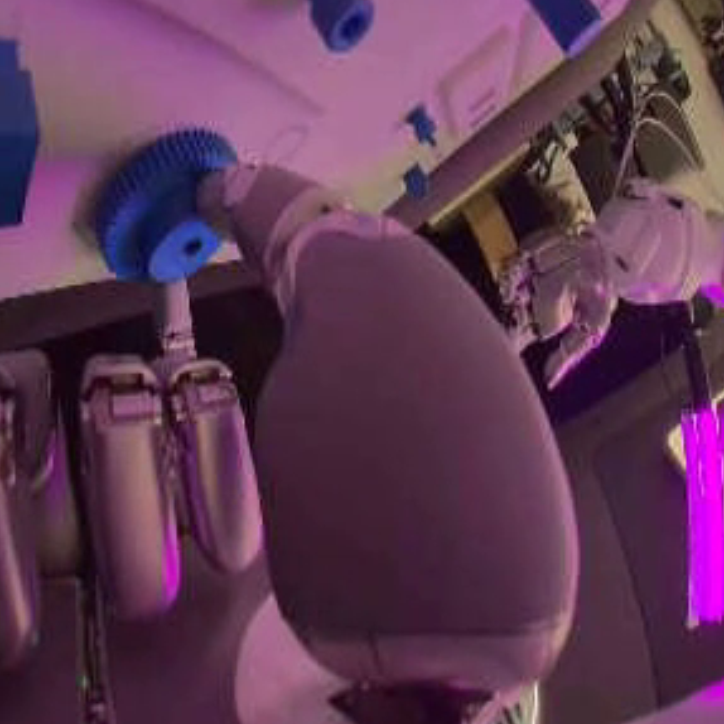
How far does the camera sit from the small blue cylinder at (x=336, y=3)? [centimeters] Leave out the unit.
Answer: 6
what's the real distance the surface at (x=84, y=281) to the gear at (x=165, y=205)
[centimeters] Leave out the unit.
Answer: 6
Less than 4 cm from the camera: is that where the gear at (x=165, y=205) is? True or false?
Answer: False.
How far apart are the surface at (x=372, y=187) and the surface at (x=56, y=150) in real space, point to point? [centimeters] Leave out the unit.
Answer: 24
Estimate the camera's range to the surface at (x=3, y=276). [centimeters] Leave out the unit.
Answer: 7
Say the depth of the surface at (x=228, y=155). [centimeters] Leave out the unit.
Answer: 11
Which is closer: the surface at (x=452, y=99), the surface at (x=372, y=187)?
Answer: surface at (x=452, y=99)
What's the 3D distance the small blue cylinder at (x=336, y=3) to the surface at (x=452, y=99)? [centimeters] Leave out the unit.
Answer: 16
